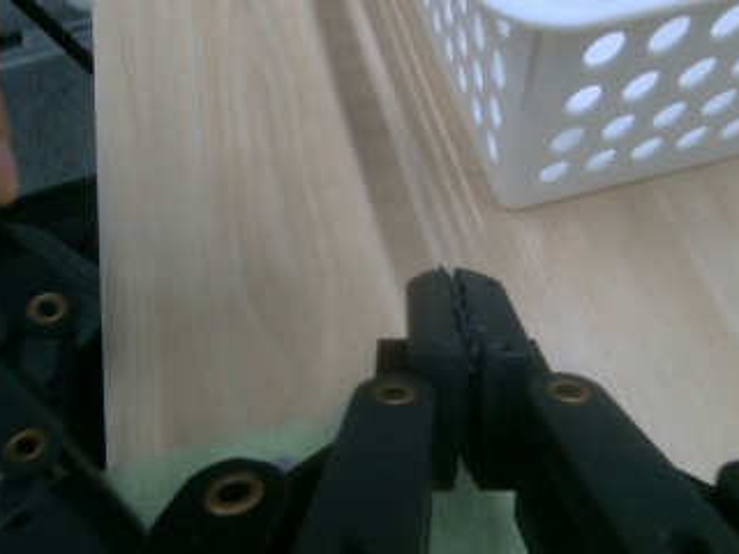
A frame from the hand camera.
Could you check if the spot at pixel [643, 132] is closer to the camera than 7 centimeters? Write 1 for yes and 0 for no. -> 0
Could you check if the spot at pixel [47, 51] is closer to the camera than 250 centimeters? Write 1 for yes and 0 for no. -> 1
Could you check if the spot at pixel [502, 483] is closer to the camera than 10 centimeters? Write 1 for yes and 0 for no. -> 1
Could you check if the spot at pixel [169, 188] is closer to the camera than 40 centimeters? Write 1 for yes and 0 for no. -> 1
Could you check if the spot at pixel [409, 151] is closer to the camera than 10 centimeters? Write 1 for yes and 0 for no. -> 0
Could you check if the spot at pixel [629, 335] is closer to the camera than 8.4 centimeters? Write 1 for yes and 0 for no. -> 0
